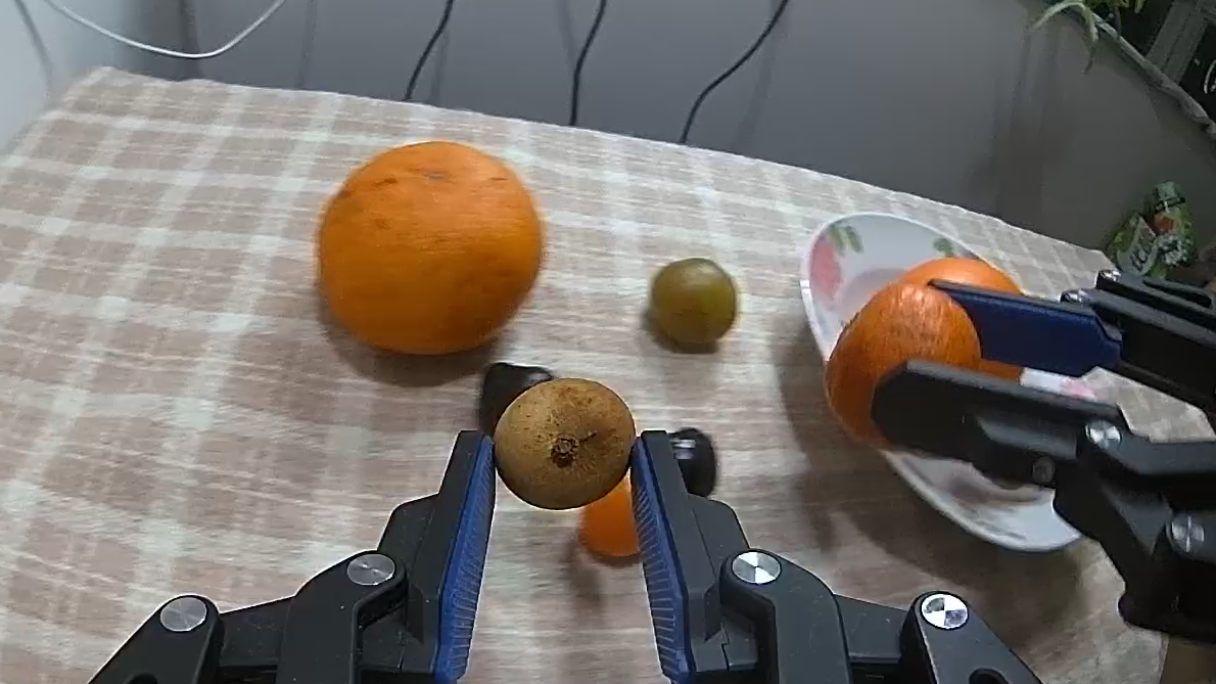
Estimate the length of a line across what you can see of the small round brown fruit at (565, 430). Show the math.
Real size: about 2.5 cm
Edges: (548, 508), (577, 379)
Apparent size = sqrt((577 - 548)^2 + (508 - 379)^2) = 132 px
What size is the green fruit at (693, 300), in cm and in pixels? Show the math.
Real size: about 3.2 cm
Edges: (693, 258), (693, 347)
Apparent size = 347 - 258 = 89 px
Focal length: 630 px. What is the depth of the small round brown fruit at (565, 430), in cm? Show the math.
Depth = focal length * real size / apparent size = 630 * 2.5 / 132 = 11.9 cm
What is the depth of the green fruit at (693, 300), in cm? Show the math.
Depth = focal length * real size / apparent size = 630 * 3.2 / 89 = 22.7 cm
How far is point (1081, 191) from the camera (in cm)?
62.0
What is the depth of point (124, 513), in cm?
13.4
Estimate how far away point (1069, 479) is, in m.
0.08
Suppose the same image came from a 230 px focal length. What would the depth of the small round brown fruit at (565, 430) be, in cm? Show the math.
Depth = focal length * real size / apparent size = 230 * 2.5 / 132 = 4.4 cm
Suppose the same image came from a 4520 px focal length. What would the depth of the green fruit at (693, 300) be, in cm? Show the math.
Depth = focal length * real size / apparent size = 4520 * 3.2 / 89 = 162.5 cm
